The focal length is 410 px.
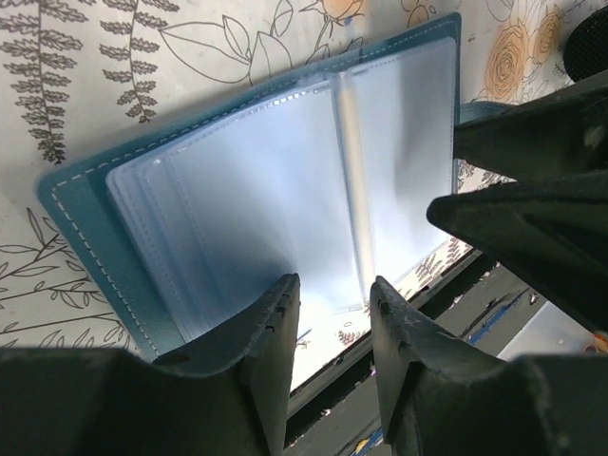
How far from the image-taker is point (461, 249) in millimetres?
243

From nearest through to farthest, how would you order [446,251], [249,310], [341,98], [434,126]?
[249,310] → [341,98] → [434,126] → [446,251]

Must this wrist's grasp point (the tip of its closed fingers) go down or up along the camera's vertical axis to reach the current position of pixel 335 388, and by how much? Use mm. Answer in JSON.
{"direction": "down", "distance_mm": 65}

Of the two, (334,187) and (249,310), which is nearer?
(249,310)

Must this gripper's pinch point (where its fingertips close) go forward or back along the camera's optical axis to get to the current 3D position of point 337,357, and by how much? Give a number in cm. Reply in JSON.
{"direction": "forward", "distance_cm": 5.5}

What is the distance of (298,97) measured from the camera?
0.124 metres

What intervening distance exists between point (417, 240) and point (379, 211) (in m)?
0.036

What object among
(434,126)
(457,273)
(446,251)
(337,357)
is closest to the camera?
(434,126)

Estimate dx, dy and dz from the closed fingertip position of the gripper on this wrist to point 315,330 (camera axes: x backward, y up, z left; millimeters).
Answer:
(-32, -25, 5)

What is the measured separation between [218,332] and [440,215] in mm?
93

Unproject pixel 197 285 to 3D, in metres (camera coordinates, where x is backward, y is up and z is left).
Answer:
(-0.126, -0.017, 0.032)

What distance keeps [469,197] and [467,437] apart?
0.353 feet

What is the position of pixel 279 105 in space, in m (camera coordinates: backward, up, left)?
(-0.121, 0.036, 0.007)

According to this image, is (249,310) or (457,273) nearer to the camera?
(249,310)

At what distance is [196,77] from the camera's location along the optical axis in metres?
0.111

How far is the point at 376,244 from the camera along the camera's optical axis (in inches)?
6.57

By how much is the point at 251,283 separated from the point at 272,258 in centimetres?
1.1

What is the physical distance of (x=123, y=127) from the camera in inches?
4.11

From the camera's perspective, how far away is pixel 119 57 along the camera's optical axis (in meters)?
0.098

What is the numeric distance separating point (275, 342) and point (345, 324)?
0.357 feet

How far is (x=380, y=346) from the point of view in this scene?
10.9cm

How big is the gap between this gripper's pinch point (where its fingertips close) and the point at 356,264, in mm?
21

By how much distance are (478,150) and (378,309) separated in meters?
0.099

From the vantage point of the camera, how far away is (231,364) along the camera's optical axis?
2.69 inches

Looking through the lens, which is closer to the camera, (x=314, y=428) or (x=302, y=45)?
(x=302, y=45)

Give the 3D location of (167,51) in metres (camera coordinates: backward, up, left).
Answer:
(-0.104, 0.044, 0.034)

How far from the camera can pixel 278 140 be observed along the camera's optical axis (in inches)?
4.88
